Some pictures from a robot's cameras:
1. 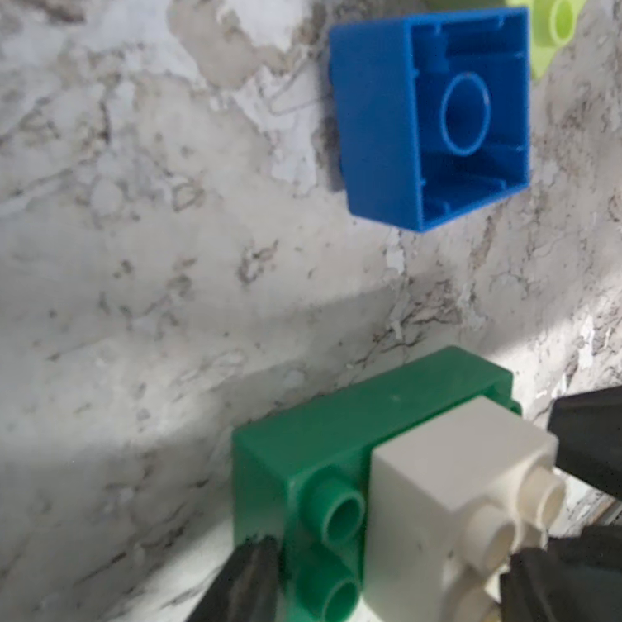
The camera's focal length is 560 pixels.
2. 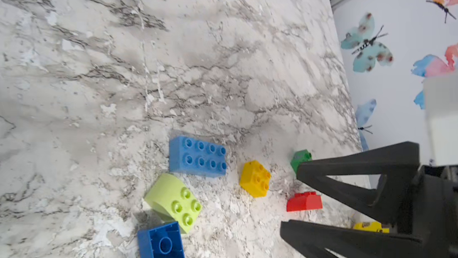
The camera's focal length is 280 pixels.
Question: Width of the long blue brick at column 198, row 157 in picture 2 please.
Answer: Approximately 3.5 cm

